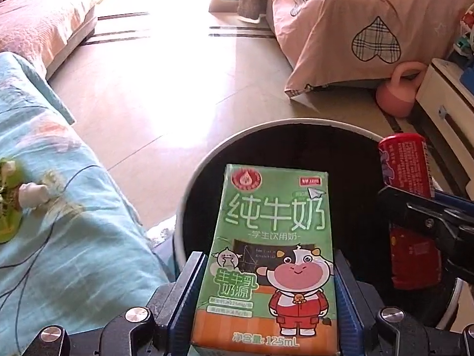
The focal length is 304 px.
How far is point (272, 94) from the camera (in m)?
1.237
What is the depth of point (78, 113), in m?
1.048
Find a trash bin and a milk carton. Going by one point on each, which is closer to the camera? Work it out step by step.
Trash bin: at (200, 197), depth: about 20.5 cm
Milk carton: at (271, 259), depth: about 10.4 cm
Depths: 10.4 < 20.5
Answer: milk carton
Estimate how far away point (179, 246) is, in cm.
16.7
